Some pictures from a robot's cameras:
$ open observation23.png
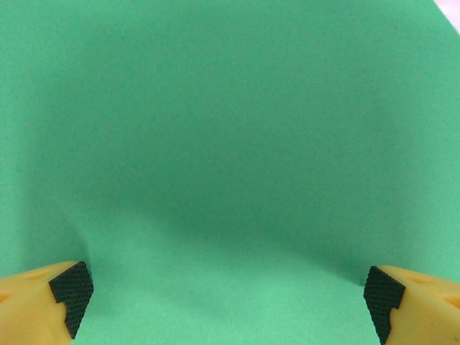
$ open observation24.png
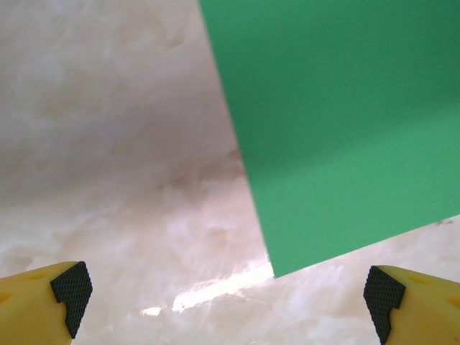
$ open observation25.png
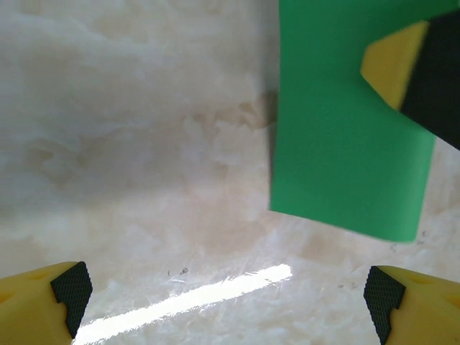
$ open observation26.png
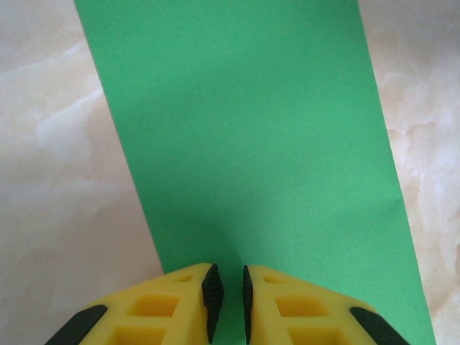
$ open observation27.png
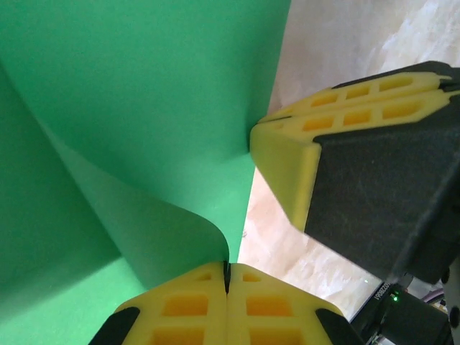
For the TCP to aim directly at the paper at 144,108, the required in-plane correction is 0.026 m to the left and 0.052 m up.
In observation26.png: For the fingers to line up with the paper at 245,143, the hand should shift 0.006 m to the right.
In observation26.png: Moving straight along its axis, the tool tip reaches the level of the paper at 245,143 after 0.020 m.
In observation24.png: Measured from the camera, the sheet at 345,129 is 0.170 m away.
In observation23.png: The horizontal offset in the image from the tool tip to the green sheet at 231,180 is 0.001 m to the right.
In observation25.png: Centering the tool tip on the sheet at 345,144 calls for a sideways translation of 0.071 m to the right.
